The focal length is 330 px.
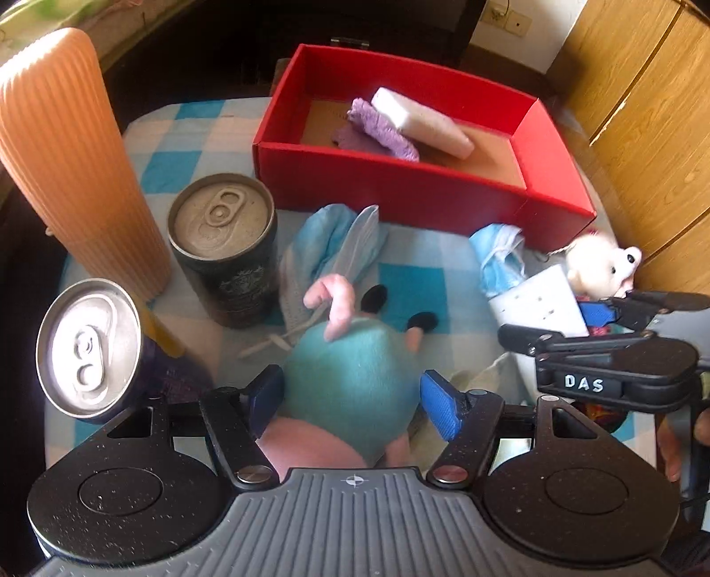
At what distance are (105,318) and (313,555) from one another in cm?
10.7

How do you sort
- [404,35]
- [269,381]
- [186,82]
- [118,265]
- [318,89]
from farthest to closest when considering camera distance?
[404,35] → [186,82] → [318,89] → [118,265] → [269,381]

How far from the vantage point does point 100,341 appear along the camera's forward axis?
0.09 metres

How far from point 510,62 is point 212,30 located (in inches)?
39.59

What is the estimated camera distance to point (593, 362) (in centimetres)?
13.7

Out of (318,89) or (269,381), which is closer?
(269,381)

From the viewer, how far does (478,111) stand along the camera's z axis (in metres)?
0.33

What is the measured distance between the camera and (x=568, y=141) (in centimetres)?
82.0

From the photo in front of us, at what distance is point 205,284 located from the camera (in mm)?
152

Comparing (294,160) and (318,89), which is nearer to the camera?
(294,160)

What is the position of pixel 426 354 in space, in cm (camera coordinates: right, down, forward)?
(5.2, 3.9, 23.3)

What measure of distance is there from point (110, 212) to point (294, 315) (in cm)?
12.4

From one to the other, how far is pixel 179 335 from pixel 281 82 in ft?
0.72

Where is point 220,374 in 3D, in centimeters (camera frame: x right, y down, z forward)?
(-8.8, 4.9, 20.3)

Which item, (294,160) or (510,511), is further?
(294,160)

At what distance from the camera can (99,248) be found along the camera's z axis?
0.438 ft

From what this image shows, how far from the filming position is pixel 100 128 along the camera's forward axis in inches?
3.82

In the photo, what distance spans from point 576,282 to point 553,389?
147 mm

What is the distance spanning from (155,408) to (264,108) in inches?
13.34

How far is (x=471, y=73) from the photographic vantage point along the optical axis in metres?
0.94

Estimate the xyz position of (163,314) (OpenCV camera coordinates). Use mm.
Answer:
(-137, 10, 210)

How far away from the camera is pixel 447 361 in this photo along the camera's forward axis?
23.4 cm

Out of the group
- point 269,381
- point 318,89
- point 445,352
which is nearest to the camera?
point 269,381
